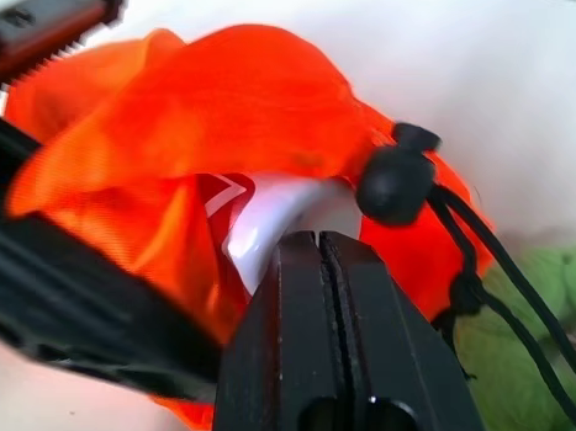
1. Roughly how far is the orange pouch located at (212, 121) from pixel (493, 430) in the actual scene in meters? Leave out the unit.
0.103
2. How far away from the viewer does the orange pouch located at (212, 121) sit in meters? Leave out the unit.
0.089
3. Looking at this photo, what's the depth of pixel (553, 176) in meters? Leave out the unit.
0.169
4. Which one is closer up, pixel (306, 329) or pixel (205, 262)?
pixel (306, 329)
5. What is the depth value of pixel (493, 430) in meters? Leave out the unit.
0.125
6. How far apart, point to point, are pixel (101, 131) and pixel (553, 176) in meters? Leave out the unit.
0.149
